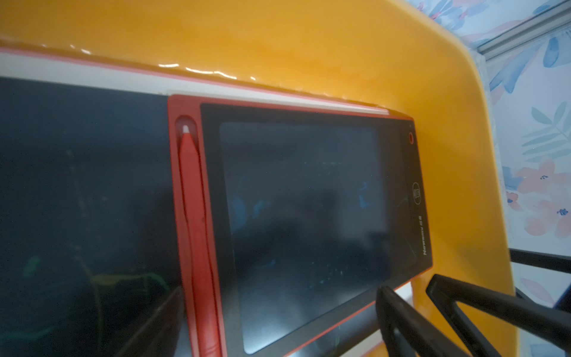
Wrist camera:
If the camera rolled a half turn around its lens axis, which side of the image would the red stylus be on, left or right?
right

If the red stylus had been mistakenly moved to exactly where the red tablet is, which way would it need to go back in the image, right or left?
left

